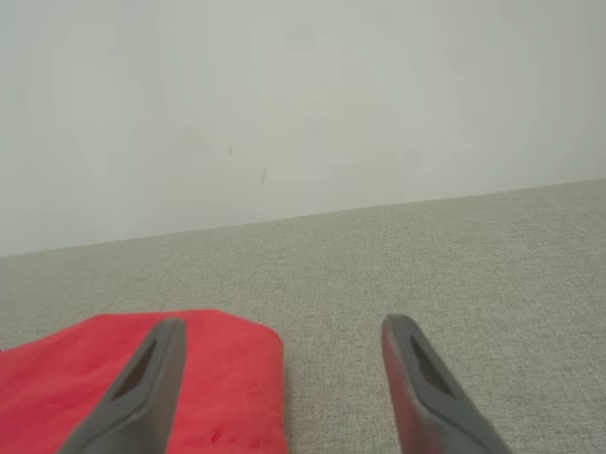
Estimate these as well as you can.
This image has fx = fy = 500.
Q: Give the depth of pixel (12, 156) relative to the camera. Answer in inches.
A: The camera is 25in from pixel (12, 156).
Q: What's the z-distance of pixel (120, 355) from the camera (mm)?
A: I'd estimate 220mm.
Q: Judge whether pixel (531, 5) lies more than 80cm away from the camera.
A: no
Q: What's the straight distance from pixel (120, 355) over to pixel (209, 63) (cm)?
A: They're about 44cm apart.
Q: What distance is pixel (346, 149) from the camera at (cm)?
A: Approximately 60cm.
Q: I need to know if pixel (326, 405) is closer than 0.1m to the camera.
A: no
